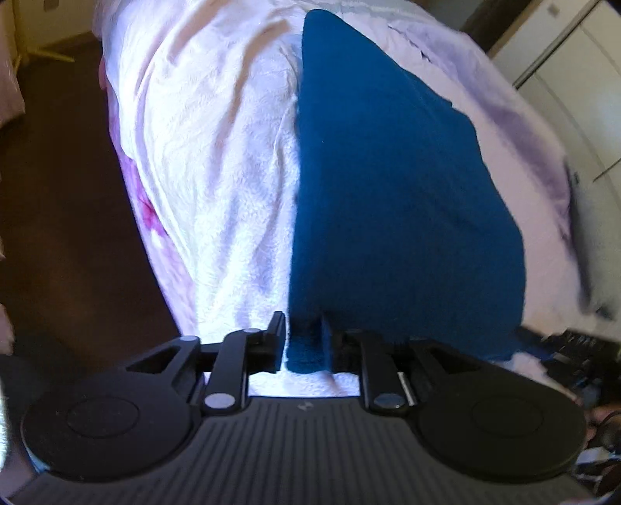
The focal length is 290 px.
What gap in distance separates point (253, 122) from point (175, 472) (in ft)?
0.778

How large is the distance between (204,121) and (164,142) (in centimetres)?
4.3

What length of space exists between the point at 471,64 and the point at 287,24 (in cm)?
56.3

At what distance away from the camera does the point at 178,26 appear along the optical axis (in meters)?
0.234

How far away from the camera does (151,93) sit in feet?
0.769

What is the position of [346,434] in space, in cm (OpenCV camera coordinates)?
(0.8, 3.7, 5.3)

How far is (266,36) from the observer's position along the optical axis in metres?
0.290

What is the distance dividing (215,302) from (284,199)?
3.43 inches

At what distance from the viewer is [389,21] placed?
0.625m

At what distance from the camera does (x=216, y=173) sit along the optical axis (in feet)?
0.682

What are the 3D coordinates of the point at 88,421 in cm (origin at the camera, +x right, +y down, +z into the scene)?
(-5.1, 3.8, 4.6)

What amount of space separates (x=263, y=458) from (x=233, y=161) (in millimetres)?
203

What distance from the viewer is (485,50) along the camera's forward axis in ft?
4.594

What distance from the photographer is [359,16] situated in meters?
0.557

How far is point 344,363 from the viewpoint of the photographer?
99 mm

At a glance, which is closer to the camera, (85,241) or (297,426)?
(297,426)

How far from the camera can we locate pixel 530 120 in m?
0.549

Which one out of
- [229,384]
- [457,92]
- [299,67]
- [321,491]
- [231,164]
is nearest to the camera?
[321,491]

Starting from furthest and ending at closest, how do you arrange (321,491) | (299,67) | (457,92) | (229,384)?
(457,92) > (299,67) > (229,384) > (321,491)

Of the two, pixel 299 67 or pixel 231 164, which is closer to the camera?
pixel 231 164

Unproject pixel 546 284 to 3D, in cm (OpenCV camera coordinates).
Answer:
(44.6, 4.9, 40.9)

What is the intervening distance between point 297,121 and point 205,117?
80 mm

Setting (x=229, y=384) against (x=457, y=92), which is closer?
(x=229, y=384)
